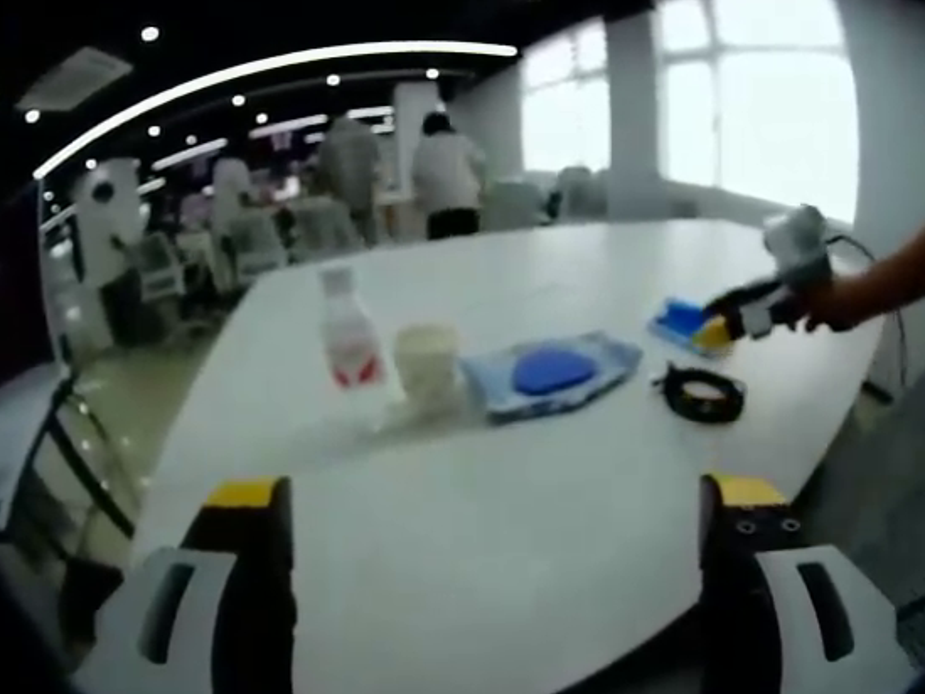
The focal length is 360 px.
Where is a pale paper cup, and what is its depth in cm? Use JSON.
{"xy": [430, 366], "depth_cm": 34.2}
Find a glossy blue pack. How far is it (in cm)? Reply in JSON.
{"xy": [681, 322], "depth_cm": 52.1}
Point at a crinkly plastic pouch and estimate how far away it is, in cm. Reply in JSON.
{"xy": [553, 376], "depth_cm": 41.3}
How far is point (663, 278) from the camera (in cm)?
76.5
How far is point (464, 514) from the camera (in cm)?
26.1
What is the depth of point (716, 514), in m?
0.07
